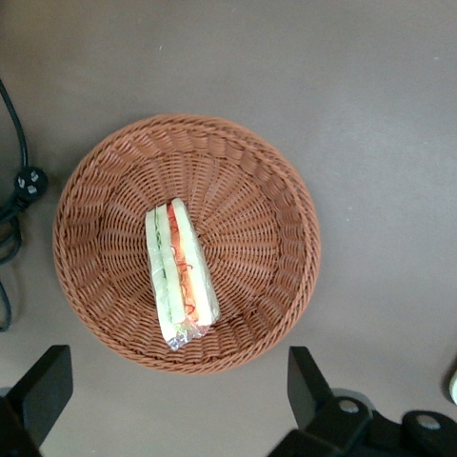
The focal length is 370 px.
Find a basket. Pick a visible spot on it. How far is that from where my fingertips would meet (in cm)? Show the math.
Where the fingertips would meet: at (182, 351), depth ≈ 16.3 cm
Basket: at (247, 199), depth ≈ 42.5 cm
Forward = object depth − fingertip depth = 42.5 − 16.3 = 26.2 cm
Right of the fingertips ≈ 5.4 cm
Down from the fingertips ≈ -9.2 cm
Straight-line distance = √(forward² + right² + down²) = √(26.2² + 5.4² + (-9.2)²) = 28.3 cm
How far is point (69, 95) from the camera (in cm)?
42.4
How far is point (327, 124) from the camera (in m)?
0.417
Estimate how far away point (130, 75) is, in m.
0.416
